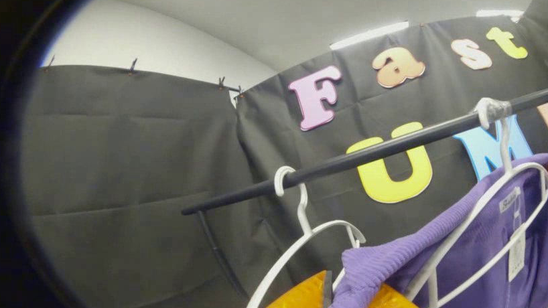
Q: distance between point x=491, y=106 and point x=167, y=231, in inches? about 38.9 in
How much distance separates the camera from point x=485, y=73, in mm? about 522 mm
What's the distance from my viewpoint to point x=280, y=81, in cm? about 118.0 cm
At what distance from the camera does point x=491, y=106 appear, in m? about 0.124 m
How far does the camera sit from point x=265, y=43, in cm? about 223.0 cm
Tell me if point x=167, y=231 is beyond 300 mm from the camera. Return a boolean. true
